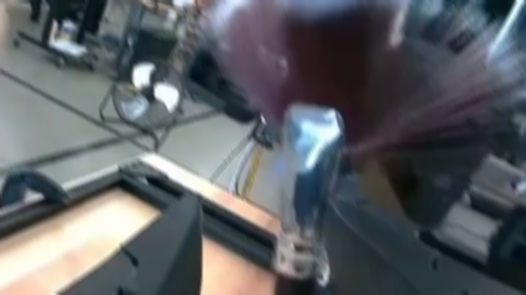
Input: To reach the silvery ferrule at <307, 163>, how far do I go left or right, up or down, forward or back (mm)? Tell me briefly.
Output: 7 millimetres right, 17 millimetres up and 6 millimetres back, gripper frame.
